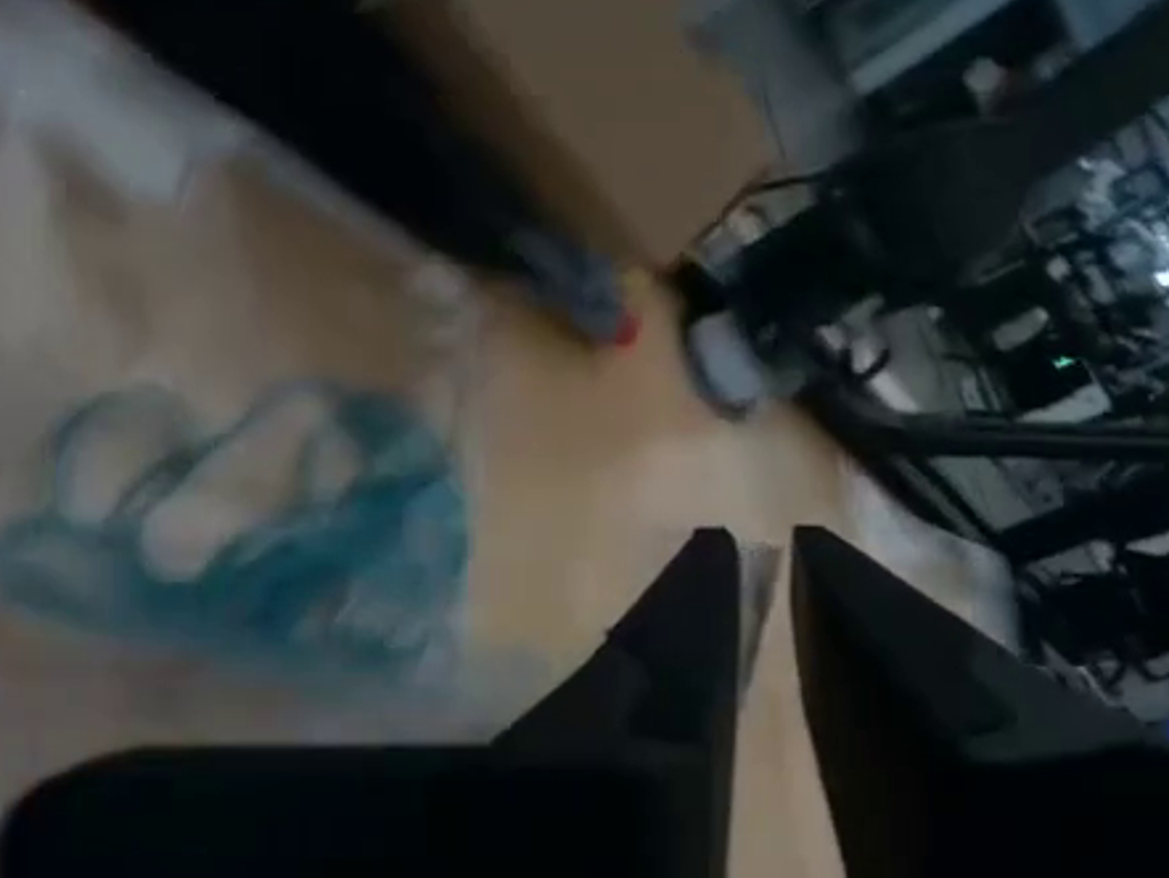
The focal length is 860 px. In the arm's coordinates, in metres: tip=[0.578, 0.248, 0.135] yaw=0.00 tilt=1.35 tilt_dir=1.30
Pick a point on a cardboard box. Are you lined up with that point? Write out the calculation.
Cardboard box: pixel (530, 14)
Where the gripper would land, going straight down: (250, 829)
Error right in the picture ≈ -0.050 m, ignoring height (the point only appears right of the landing spot because of the viewpoint)
Error up in the picture ≈ 0.167 m
Picture right, in the arm's axes = (cos(yaw), sin(yaw)) = (cos(0.00), sin(0.00)) = (1.000, 0.000)
Picture up, in the arm's axes = (-sin(yaw), cos(yaw)) = (0.000, 1.000)
Move = error right × picture right + error up × picture up = -0.050 × (1.000, 0.000) + 0.167 × (0.000, 1.000) = (-0.050, 0.167) m
Target = tip + move = (0.578, 0.248) + (-0.050, 0.167) = (0.528, 0.415) m
Distance to move = √((-0.050)² + 0.167²) = 0.174 m
Lined up (within 0.02 m)? 0.174 ≥ 0.02, so no
